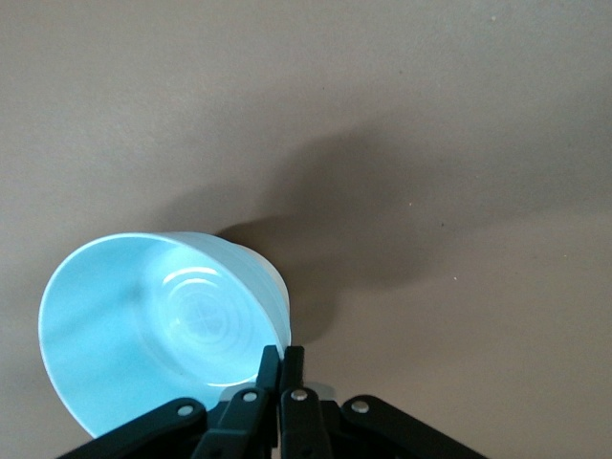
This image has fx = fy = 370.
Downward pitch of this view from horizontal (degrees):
63
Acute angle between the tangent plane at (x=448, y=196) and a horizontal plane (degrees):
0
